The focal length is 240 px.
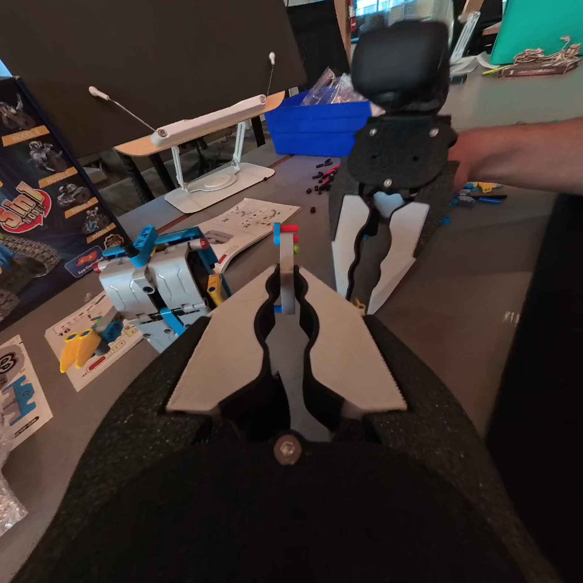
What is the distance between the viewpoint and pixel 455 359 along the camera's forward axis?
19.1 cm

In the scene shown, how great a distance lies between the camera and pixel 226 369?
73 mm

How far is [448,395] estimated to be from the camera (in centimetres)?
6.7

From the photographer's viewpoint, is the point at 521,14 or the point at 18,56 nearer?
the point at 18,56

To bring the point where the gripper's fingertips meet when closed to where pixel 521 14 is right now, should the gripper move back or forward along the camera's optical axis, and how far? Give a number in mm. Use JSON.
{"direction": "forward", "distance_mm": 704}

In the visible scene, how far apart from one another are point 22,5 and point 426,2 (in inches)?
219.91

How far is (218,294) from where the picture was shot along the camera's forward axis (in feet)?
0.588

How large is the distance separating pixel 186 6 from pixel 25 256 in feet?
1.396

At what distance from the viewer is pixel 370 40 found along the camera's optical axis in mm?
117

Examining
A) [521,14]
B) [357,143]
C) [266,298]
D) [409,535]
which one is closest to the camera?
[409,535]

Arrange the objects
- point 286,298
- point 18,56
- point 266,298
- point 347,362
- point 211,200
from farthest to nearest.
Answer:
point 211,200
point 18,56
point 286,298
point 266,298
point 347,362

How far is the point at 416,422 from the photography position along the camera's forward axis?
0.060 metres

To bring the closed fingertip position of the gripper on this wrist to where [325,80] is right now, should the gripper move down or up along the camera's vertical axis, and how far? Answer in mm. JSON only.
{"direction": "up", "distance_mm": 496}

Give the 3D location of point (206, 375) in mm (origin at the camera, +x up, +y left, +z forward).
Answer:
(-24, 25, 72)

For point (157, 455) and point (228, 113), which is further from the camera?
point (228, 113)

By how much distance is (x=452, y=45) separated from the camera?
3.877 ft

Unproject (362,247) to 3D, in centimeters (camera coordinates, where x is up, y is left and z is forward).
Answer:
(5.5, -8.9, 30.9)

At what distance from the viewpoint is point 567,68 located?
0.715 m

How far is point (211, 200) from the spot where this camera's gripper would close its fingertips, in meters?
0.416

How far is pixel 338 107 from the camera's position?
1.535 feet

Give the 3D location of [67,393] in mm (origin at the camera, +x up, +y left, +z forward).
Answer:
(-96, 213, 232)

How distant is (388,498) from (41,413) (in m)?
0.309

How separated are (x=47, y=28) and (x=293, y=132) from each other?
1.351 ft

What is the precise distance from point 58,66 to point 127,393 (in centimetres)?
47.3

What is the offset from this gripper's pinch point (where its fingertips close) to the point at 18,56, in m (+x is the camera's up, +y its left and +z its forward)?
(0.269, 0.328, 0.141)

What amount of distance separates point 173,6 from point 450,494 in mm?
588

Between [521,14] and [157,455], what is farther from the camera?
[521,14]
